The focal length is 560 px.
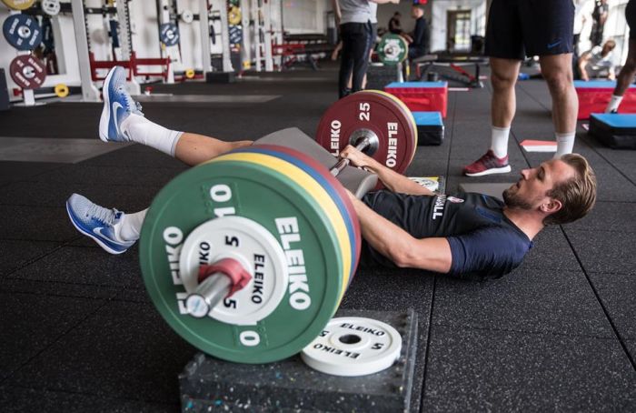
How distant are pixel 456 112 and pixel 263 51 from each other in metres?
7.48

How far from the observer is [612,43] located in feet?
20.9

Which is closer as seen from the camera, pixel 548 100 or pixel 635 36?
pixel 635 36

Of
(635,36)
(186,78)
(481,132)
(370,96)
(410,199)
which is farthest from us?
(186,78)

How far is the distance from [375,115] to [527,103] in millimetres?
3721

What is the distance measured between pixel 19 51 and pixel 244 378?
4940 mm

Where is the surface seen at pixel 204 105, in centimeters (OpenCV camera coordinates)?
(-109, -97, 538)

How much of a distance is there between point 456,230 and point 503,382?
0.46 meters

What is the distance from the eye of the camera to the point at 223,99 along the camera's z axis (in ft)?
19.3

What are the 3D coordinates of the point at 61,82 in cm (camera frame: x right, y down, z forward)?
(-299, -145, 650)

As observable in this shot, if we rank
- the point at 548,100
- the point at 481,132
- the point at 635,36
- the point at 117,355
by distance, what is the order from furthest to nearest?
the point at 548,100 → the point at 481,132 → the point at 635,36 → the point at 117,355

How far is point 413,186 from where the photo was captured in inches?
66.0

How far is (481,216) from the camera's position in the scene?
139 cm

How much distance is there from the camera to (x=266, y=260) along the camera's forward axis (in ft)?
2.69

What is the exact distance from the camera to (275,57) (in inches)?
448

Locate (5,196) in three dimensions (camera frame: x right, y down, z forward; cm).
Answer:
(-128, -4, 229)

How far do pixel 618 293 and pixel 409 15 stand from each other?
61.4 ft

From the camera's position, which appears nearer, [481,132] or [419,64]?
[481,132]

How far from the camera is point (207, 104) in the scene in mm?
5527

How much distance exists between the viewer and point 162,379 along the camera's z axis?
1033 millimetres

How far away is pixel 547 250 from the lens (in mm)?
1659

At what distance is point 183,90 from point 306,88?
1.53 m
